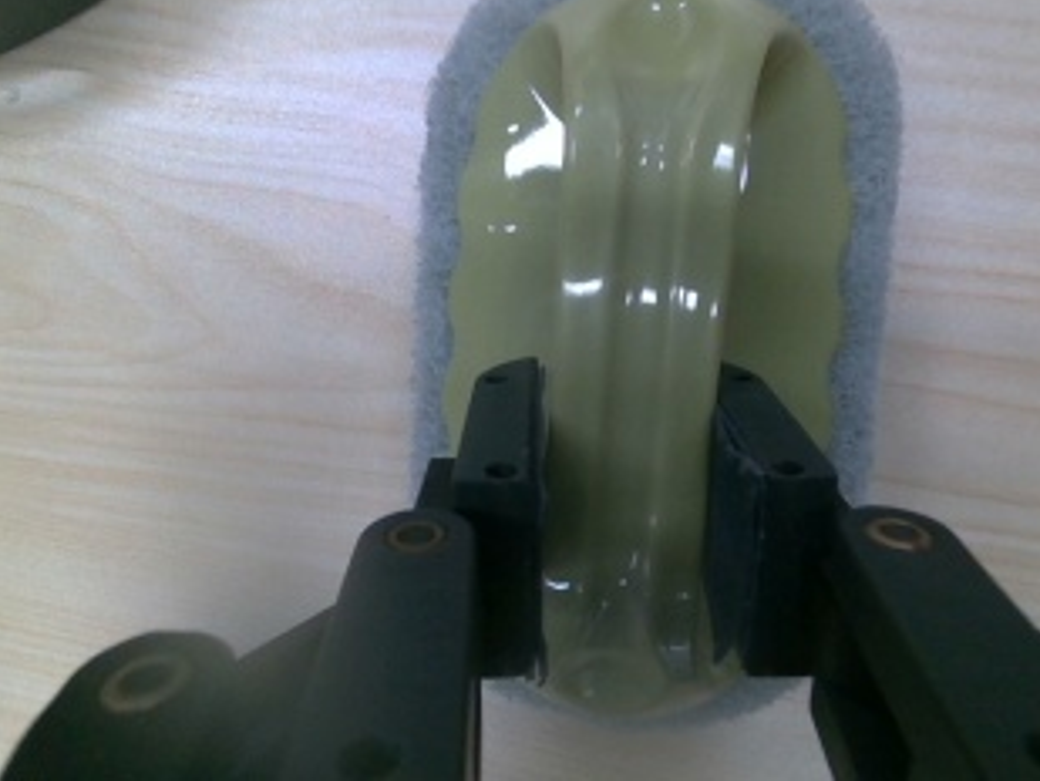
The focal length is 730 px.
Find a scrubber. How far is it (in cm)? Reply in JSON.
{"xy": [664, 146], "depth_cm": 9.2}
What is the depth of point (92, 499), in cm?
16.6
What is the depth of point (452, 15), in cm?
14.2
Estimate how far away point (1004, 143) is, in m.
0.14
